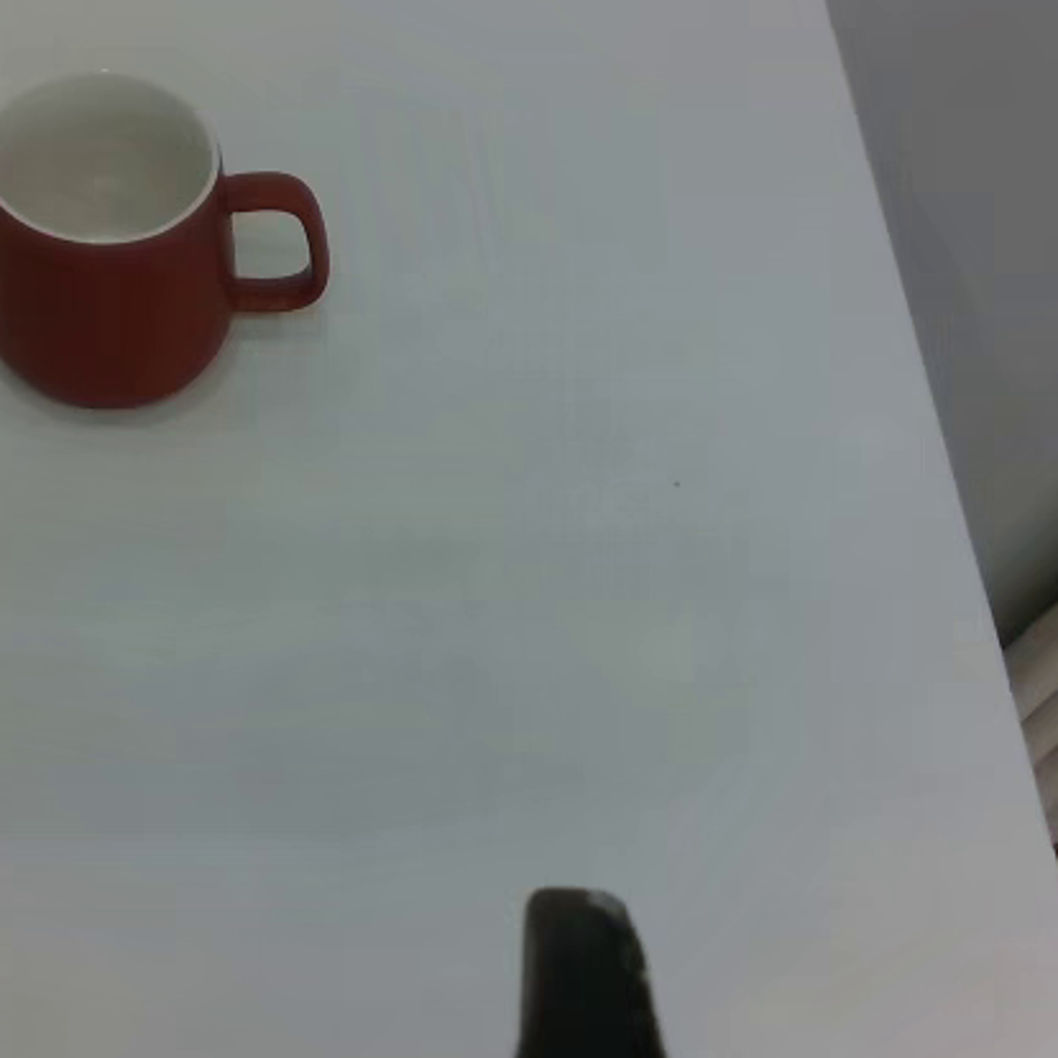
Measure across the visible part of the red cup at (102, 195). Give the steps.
True size ≈ 10.9 cm
Edges: (33, 91), (211, 360)
Size in the image = √((211 − 33)² + (360 − 91)²) = 323 px
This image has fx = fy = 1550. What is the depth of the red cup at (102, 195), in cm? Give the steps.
Distance = focal length × true size / size in the image = 1550 × 10.9 / 323 = 52.3 cm
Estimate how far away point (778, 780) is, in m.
0.499
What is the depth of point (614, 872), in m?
0.479
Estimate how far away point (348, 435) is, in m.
0.553
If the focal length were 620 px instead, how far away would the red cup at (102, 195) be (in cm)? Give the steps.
Distance = focal length × true size / size in the image = 620 × 10.9 / 323 = 20.9 cm
